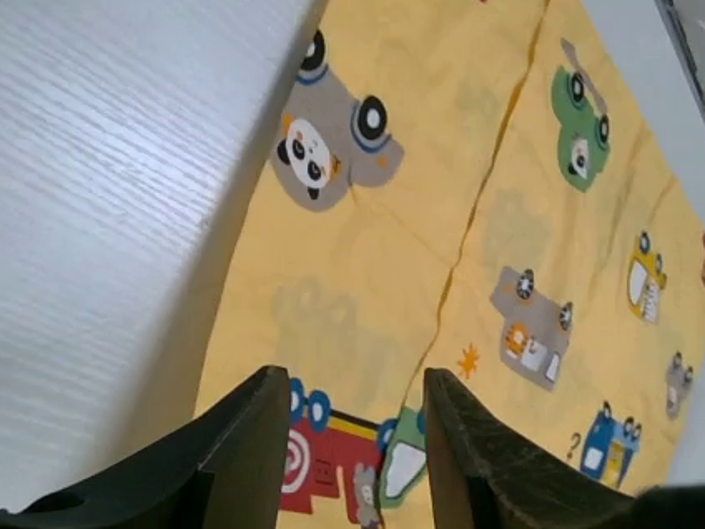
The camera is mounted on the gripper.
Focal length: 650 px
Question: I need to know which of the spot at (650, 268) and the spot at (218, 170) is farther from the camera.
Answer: The spot at (650, 268).

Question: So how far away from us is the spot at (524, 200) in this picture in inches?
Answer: 14.3 in.

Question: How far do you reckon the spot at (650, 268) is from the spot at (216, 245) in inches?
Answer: 15.6 in.

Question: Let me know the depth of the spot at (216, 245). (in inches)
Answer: 9.1 in.

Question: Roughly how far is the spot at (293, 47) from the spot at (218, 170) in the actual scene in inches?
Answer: 2.2 in.

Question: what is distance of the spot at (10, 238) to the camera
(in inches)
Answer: 7.3 in.

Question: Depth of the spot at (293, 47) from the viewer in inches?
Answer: 9.6 in.

